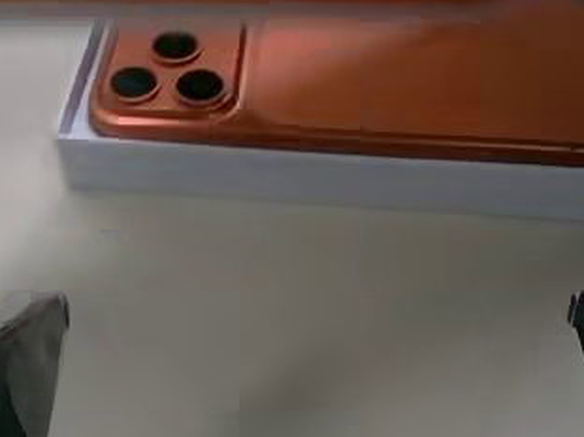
Does the camera see the spot at x=275, y=351 at a greater distance than the spot at x=149, y=215? (Y/N)
Answer:
N
Camera distance of the spot at x=187, y=155? [millimetres] A rough figure will do. Tell me briefly.
Answer:
193 millimetres.
If I'm looking through this camera, how far away is the shallow white box at x=370, y=176? [millimetres] A rough figure will do. Tell me briefly.
Answer:
Roughly 193 millimetres.
Tell me the distance between the shallow white box at x=370, y=176 and the spot at x=149, y=215. [millimetres] A rough figure will do. Tell me briefly.
Answer:
Approximately 59 millimetres.
